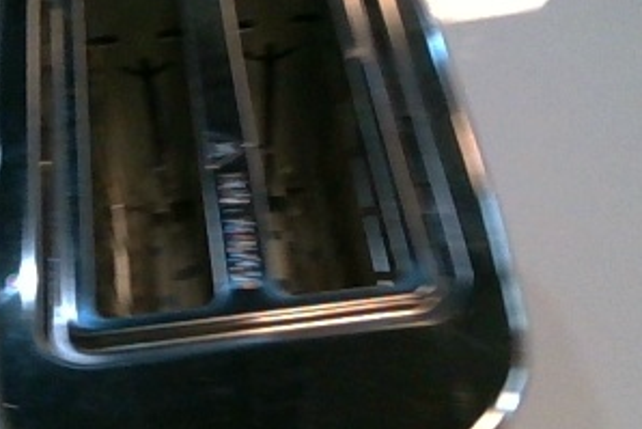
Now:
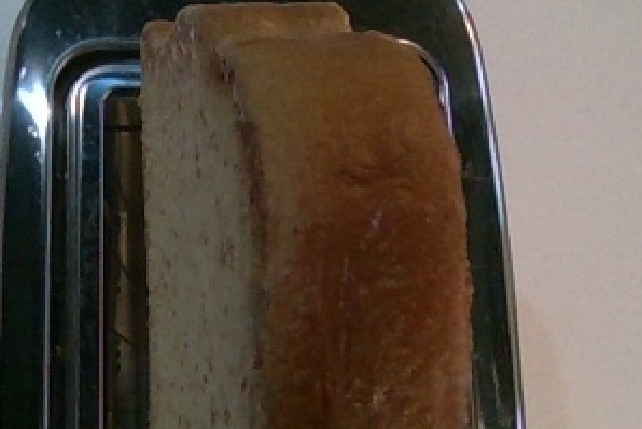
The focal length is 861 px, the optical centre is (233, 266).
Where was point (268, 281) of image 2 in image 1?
moved
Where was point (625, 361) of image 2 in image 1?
[626, 310]
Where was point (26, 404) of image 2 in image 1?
[18, 199]
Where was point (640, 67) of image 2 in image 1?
[577, 72]
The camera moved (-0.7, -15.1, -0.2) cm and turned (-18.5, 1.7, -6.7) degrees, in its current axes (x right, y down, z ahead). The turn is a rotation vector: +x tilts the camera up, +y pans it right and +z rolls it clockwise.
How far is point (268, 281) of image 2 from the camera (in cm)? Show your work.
In image 1: it moved, so can't triangulate
Depth by eye ≈ 6.4 cm
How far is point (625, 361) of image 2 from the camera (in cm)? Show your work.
In image 1: (626, 310)
Lens distortion: small
Without the rotation = (626, 310) rotated by (18.5, -1.7, 6.7) degrees = (614, 74)
Parallax in y = 74 − 361 = -287 px
Pixels from centre = 74 − 266 = -192 px
Depth = (focal length × move down − pixels from centre × move ahead) / parallax = (861 × (-15.1) − (-192) × (-0.2)) / (-287) = (-13001.1 − 38.4) / (-287) = -13039.5 / (-287) = 45.4 cm
